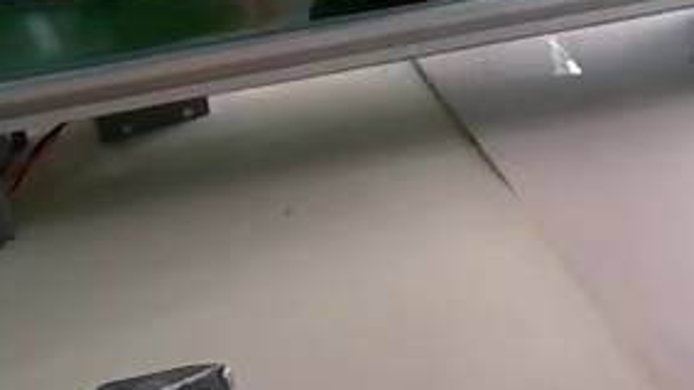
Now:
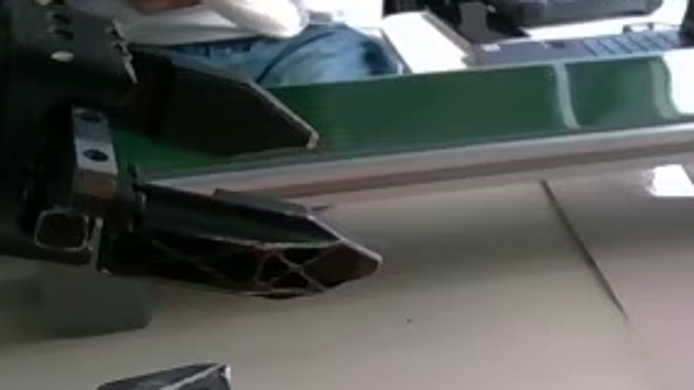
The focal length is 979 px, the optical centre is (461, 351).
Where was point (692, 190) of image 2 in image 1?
[573, 67]
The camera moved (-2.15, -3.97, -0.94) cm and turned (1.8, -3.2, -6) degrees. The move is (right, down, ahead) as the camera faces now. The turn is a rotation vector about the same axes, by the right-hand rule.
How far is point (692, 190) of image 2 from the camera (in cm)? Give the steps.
Same point in image 1: (573, 67)
Lens distortion: small
Corrected for the turn = (573, 67) rotated by (-1.8, 3.2, 6) degrees = (655, 114)
Disparity in y = 114 - 190 = -76 px
Pixels from centre = 114 - 351 = -237 px
Depth = (focal length · move down - pixels from centre · move ahead) / disparity = (979 · (-3.97) - (-237) · (-0.94)) / (-76) = (-3886.63 - 222.78) / (-76) = -4109.41 / (-76) = 54.1 cm
